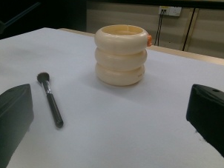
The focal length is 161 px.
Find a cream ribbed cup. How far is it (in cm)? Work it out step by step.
Pixel: (121, 55)
Edge pixels: (95, 55), (146, 55)
Apparent size = 146 − 95 = 51 px
Physical size ≈ 9.5 cm
Depth = focal length × physical size ÷ apparent size = 161 × 9.5 ÷ 51 = 30.0 cm
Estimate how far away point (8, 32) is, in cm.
90.6
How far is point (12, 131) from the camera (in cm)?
7.0
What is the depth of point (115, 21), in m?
1.663
